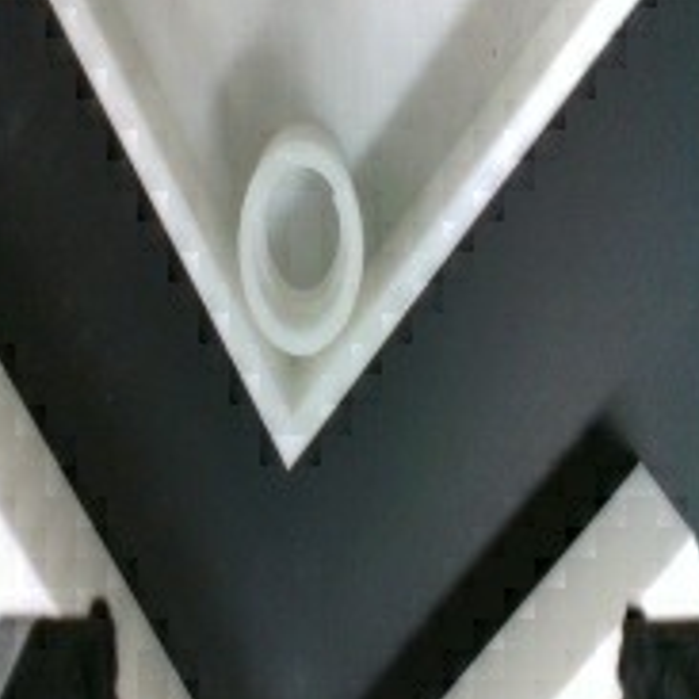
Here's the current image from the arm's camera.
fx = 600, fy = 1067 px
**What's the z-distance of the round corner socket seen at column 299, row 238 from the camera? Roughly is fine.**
184 millimeters

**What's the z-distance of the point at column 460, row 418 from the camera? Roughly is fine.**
198 millimeters

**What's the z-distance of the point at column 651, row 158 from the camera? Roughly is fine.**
189 millimeters

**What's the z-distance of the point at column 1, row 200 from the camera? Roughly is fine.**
174 millimeters

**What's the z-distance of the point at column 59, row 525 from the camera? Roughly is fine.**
179 millimeters

